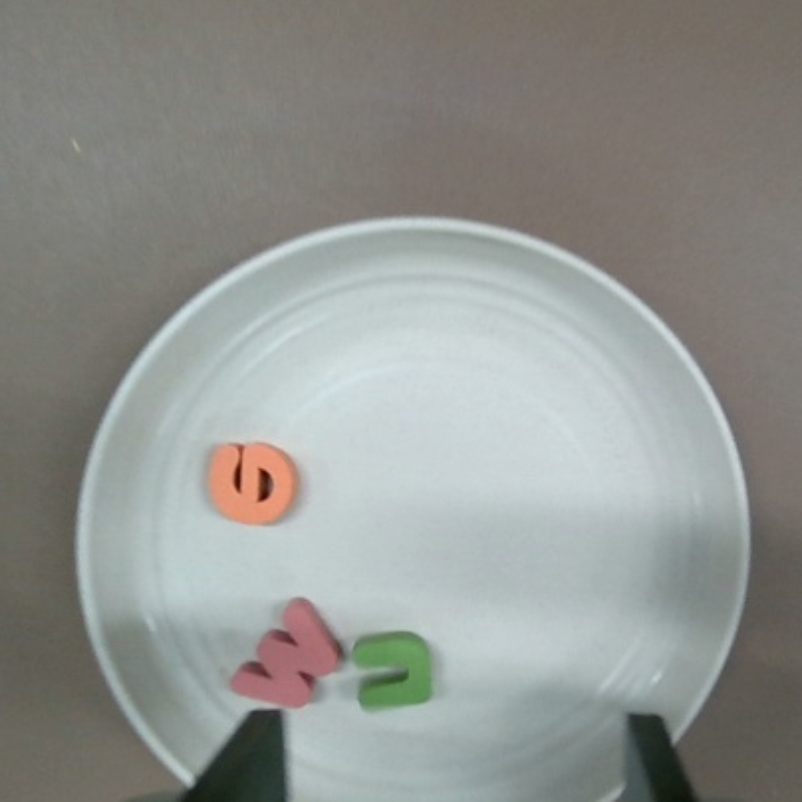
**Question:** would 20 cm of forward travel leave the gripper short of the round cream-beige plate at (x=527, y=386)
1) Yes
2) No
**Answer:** 2)

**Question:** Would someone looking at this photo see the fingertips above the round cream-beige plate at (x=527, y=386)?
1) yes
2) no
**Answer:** 2)

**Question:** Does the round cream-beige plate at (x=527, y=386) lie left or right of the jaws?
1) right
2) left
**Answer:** 1)

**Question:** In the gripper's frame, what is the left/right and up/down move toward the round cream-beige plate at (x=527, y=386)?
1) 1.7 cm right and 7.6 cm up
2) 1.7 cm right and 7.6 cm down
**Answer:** 1)

